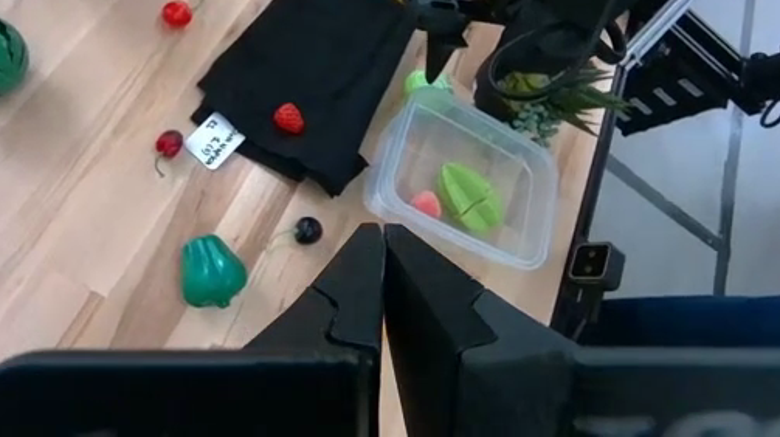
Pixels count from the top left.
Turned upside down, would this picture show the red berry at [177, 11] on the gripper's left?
no

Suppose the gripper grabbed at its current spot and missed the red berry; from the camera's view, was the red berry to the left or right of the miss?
left

